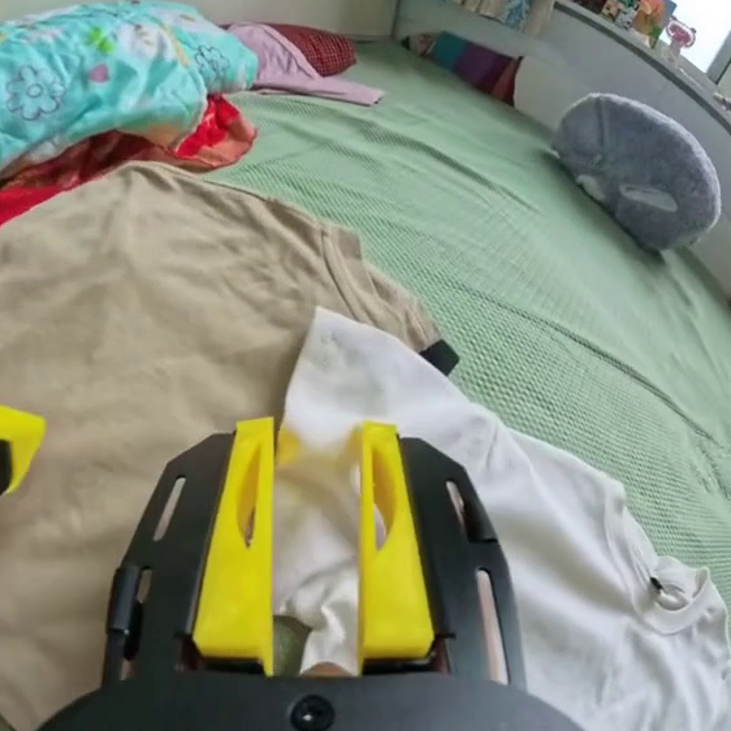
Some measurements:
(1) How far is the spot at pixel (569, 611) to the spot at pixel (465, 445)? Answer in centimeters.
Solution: Just about 14.8 centimeters.
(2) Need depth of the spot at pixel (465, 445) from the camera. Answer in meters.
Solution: Depth: 0.212 meters.
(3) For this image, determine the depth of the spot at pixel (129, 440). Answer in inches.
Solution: Around 5.6 inches.
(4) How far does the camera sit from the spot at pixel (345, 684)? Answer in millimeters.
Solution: 40 millimeters, roughly.
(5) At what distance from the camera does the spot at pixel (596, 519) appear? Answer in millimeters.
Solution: I'd estimate 238 millimeters.
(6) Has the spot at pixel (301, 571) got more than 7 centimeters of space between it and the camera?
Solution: yes
